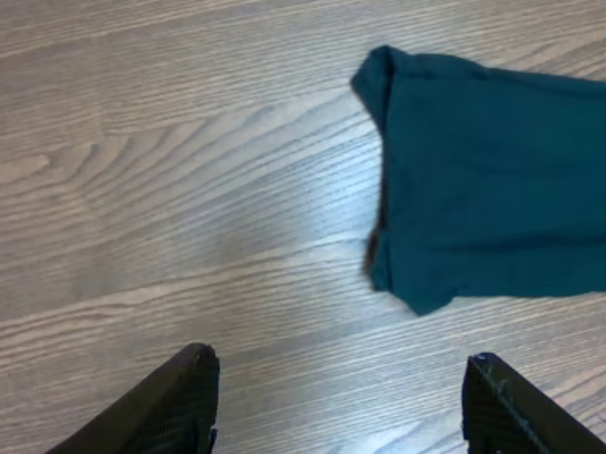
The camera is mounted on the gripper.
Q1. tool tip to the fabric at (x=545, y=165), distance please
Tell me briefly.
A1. The fabric at (x=545, y=165) sits 0.399 metres from the gripper's fingertips.

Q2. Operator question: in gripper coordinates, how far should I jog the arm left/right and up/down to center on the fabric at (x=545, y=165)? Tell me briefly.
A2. The gripper should go 0.175 metres right and 0.107 metres down.

